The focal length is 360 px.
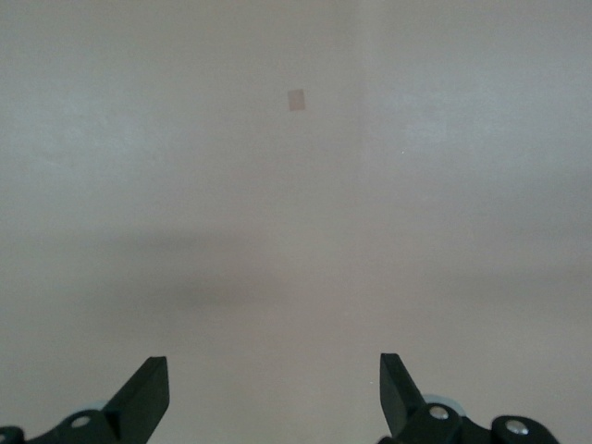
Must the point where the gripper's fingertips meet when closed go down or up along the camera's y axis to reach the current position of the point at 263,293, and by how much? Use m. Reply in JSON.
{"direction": "down", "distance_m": 0.046}

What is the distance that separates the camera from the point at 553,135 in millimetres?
525

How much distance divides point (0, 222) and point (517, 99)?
81.8cm

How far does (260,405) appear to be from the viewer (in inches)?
23.95

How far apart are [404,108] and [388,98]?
0.029m

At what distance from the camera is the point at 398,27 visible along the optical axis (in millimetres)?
507

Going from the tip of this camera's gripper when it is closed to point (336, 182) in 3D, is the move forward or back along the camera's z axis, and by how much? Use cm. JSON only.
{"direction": "forward", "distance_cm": 38.1}

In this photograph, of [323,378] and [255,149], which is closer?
[255,149]

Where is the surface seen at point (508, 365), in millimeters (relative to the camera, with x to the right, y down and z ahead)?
(345, 230, 585)

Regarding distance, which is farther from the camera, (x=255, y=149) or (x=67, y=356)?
(x=67, y=356)

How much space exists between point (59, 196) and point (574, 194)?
2.609 ft

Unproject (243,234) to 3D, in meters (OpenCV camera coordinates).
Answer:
(-0.086, 0.013, 0.562)

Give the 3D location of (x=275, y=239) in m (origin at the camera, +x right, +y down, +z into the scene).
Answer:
(-0.037, 0.020, 0.562)

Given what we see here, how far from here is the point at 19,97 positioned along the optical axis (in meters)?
0.537

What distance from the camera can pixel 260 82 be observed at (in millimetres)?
525

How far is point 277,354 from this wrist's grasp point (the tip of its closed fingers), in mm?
455

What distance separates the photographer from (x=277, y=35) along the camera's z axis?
514 mm

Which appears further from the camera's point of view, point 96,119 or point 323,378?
point 323,378

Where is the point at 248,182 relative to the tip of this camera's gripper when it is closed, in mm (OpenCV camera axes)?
(-67, -129, 385)

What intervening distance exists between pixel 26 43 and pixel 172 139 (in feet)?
0.822

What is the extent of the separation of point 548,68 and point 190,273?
61.5cm

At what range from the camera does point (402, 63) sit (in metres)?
0.515

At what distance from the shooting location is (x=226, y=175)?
0.548 meters

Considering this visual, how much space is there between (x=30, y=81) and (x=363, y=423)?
0.758m

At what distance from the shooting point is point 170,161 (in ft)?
1.795
